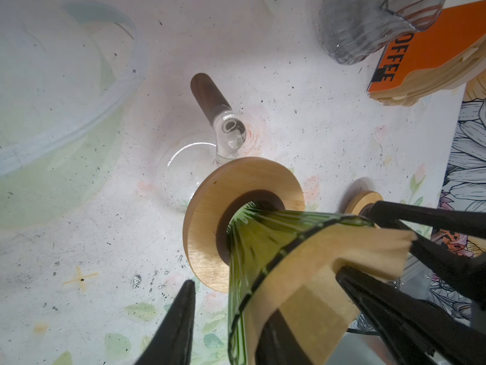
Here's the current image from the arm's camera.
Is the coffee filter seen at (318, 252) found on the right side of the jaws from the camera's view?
Yes.

